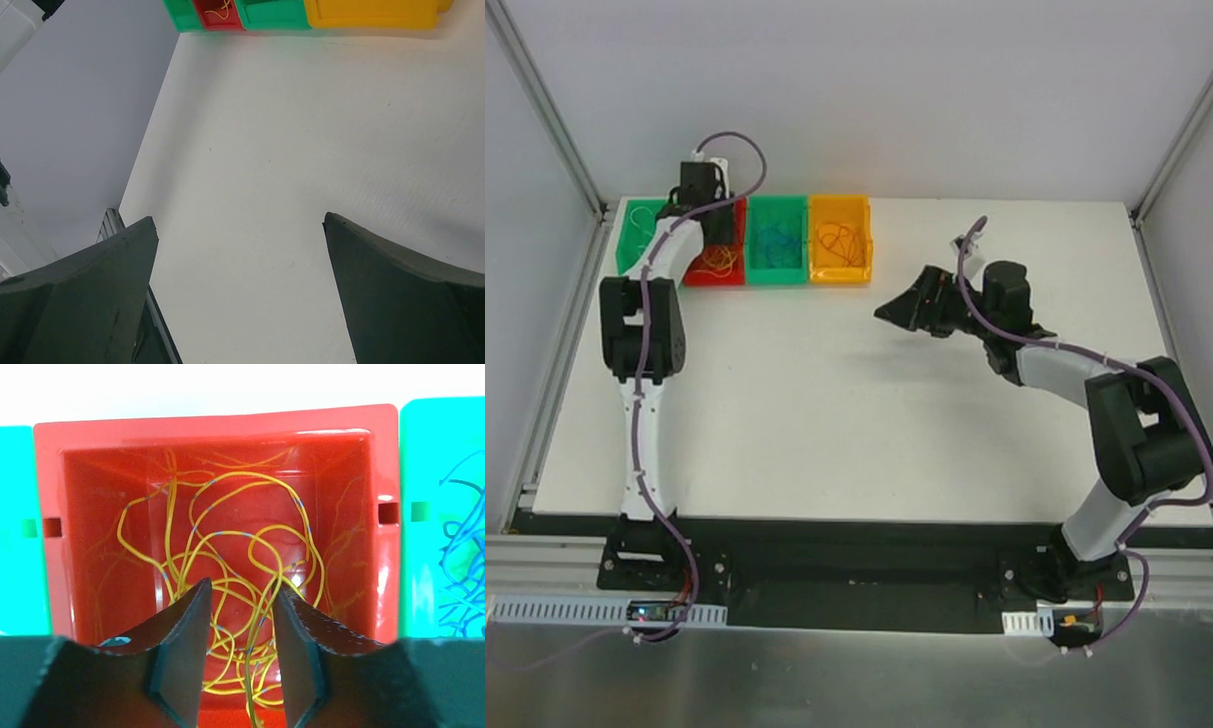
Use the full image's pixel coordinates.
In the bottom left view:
Prompt: Measure how far the red bin @ x=227, y=429 is from the gripper's fingertips. (in centimeters) Return JSON.
Response: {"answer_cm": 7.7}

